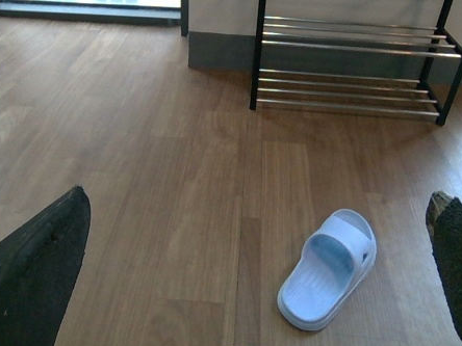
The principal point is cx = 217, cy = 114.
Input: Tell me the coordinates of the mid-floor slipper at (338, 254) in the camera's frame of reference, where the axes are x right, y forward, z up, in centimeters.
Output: (19.2, 65.1, -22.2)
